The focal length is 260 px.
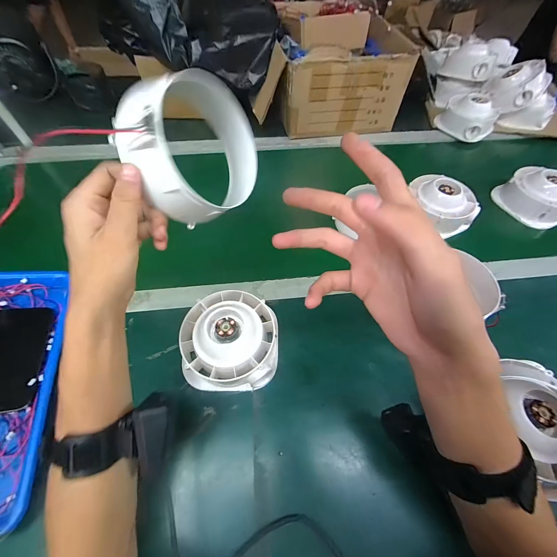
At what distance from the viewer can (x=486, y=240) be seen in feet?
2.095

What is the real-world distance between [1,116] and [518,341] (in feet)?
3.807

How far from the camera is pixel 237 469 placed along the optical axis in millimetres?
321

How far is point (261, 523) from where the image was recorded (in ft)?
0.968

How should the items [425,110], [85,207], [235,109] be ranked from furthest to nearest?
[425,110] → [235,109] → [85,207]

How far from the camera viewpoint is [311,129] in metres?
0.660

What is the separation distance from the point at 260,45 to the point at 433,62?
0.542 meters

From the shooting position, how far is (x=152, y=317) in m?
0.415

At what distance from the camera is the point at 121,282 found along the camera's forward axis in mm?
230

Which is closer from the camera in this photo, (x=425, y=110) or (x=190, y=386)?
(x=190, y=386)

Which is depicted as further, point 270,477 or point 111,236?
point 270,477

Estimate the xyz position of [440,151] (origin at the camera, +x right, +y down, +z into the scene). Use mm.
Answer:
(460, -360, 743)

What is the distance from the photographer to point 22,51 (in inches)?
25.15

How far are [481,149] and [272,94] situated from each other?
0.584m

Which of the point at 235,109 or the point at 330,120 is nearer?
the point at 235,109

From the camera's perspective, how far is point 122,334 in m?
0.248

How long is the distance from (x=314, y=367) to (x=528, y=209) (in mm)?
560

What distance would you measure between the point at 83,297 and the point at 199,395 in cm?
21.3

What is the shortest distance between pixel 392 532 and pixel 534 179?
68.2 centimetres

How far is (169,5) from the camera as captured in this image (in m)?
0.500

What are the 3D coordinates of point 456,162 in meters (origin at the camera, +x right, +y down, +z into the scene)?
(0.504, -0.329, 0.744)

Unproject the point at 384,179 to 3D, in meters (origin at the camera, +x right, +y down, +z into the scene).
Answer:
(0.073, -0.068, 0.180)

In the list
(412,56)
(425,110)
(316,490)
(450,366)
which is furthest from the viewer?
(425,110)
